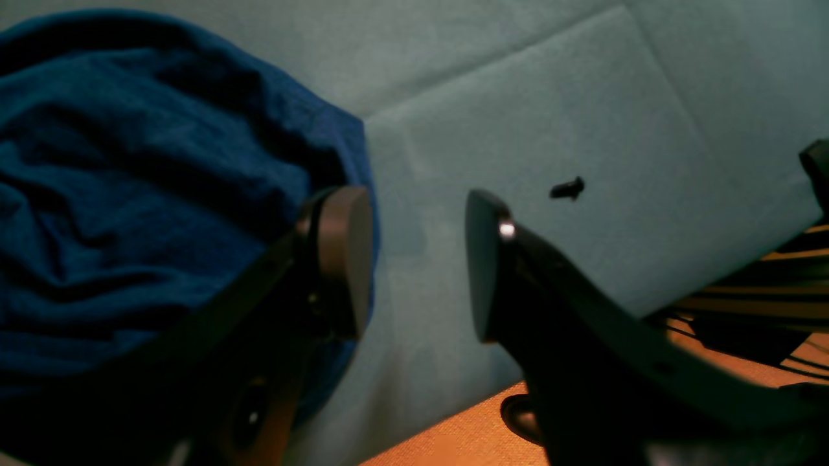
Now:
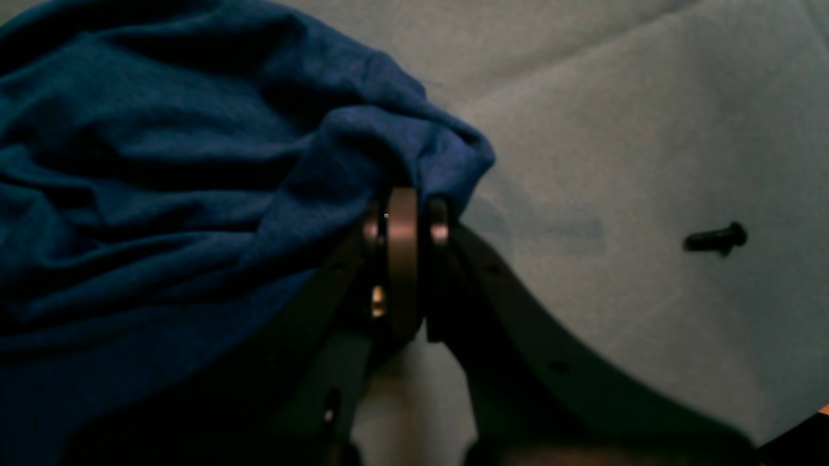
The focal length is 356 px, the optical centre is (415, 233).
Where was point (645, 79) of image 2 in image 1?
[518, 87]
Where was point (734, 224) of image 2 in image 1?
[577, 177]
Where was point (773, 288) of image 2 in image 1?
[605, 219]
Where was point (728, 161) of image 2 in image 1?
[573, 139]
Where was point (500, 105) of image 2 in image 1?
[425, 103]
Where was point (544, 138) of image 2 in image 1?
[456, 125]
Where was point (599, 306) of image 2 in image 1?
hidden
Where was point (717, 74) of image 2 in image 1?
[562, 84]
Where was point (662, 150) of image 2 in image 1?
[532, 132]
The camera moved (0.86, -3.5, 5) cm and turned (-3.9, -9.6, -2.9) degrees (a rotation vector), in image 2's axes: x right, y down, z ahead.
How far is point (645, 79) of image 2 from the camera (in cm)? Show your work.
Match in image 1: (518, 87)
Lens distortion: small
Corrected for the turn = (518, 87) rotated by (3.9, 9.6, 2.9) degrees = (600, 54)
Parallax in x = 600 − 645 = -45 px
Pixels from centre = 600 − 415 = 185 px
Depth = (focal length × move right − pixels from centre × move ahead) / parallax = (356 × 0.86 − 185 × 5) / (-45) = (306.16 − 925) / (-45) = -618.84 / (-45) = 13.8 cm
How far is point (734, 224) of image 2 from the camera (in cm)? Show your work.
Match in image 1: (577, 177)
Lens distortion: small
Corrected for the turn = (577, 177) rotated by (3.9, 9.6, 2.9) degrees = (662, 156)
Parallax in x = 662 − 734 = -72 px
Pixels from centre = 662 − 415 = 247 px
Depth = (focal length × move right − pixels from centre × move ahead) / parallax = (356 × 0.86 − 247 × 5) / (-72) = (306.16 − 1235) / (-72) = -928.84 / (-72) = 12.9 cm
